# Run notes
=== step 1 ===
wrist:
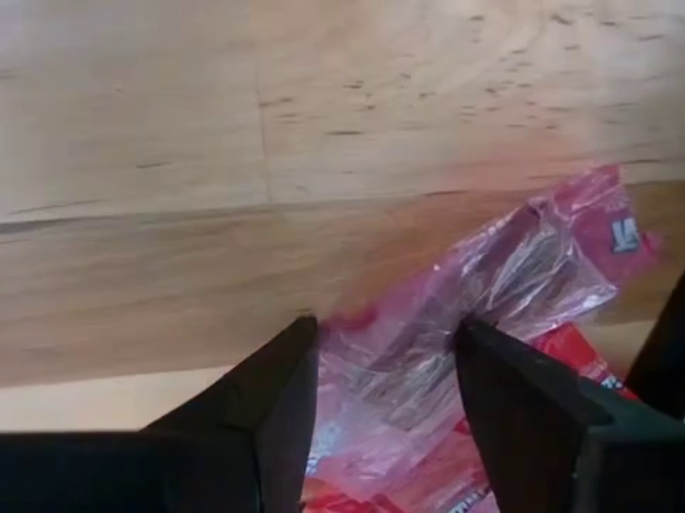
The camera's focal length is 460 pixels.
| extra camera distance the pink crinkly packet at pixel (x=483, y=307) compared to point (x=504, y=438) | 25 millimetres |
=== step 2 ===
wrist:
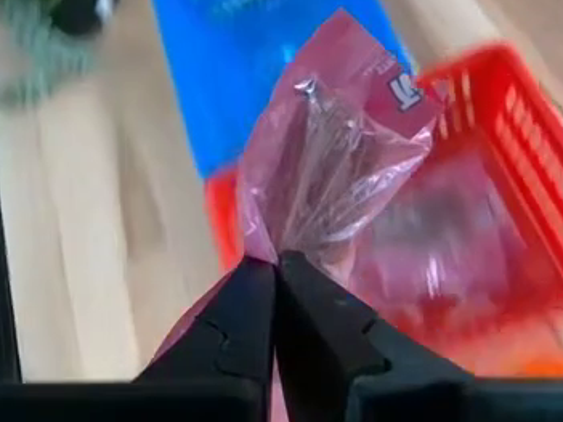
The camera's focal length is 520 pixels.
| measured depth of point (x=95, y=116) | 383 millimetres |
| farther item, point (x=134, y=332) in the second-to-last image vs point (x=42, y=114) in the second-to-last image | point (x=134, y=332) in the second-to-last image |
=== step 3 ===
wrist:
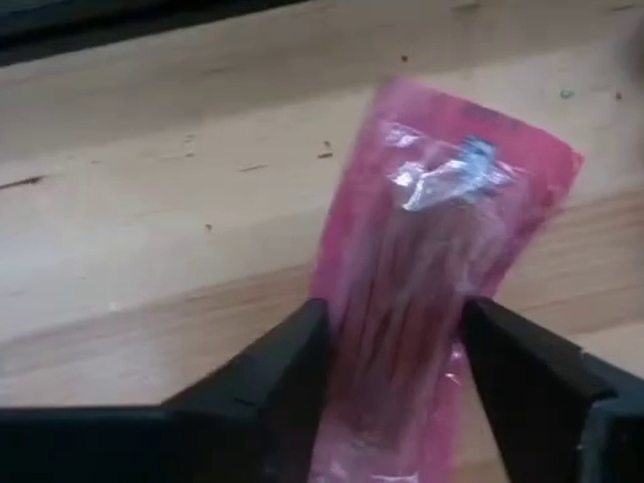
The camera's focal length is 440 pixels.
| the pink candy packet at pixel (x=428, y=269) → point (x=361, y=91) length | 46 millimetres |
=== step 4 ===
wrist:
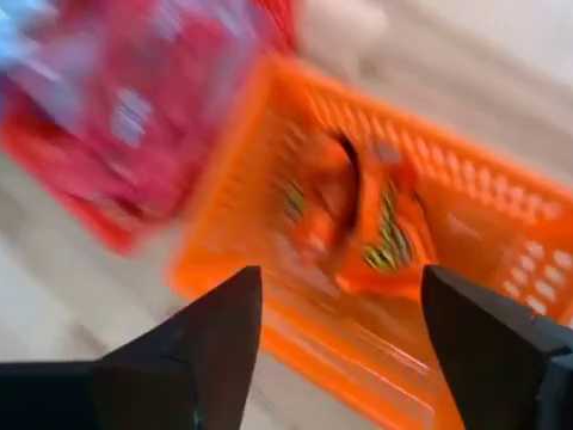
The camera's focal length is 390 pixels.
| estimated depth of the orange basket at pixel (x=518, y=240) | 174 millimetres |
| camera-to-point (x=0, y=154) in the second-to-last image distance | 118 millimetres |
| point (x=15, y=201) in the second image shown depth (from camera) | 389 millimetres |
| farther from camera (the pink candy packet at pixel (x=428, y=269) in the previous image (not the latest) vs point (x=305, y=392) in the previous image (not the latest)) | the pink candy packet at pixel (x=428, y=269) in the previous image (not the latest) |
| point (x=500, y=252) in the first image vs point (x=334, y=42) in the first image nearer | point (x=334, y=42) in the first image |
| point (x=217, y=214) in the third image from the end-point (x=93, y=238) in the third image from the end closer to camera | point (x=217, y=214) in the third image from the end |
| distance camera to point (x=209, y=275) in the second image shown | 313 millimetres |
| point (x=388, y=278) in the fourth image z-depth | 188 millimetres |
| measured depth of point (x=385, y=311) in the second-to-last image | 99 millimetres |
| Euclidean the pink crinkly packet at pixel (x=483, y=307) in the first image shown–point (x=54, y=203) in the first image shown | 88 millimetres |
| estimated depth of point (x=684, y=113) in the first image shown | 87 millimetres |
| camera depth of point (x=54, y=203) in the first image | 82 millimetres |
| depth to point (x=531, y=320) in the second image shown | 207 millimetres |
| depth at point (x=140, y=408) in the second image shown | 34 millimetres |
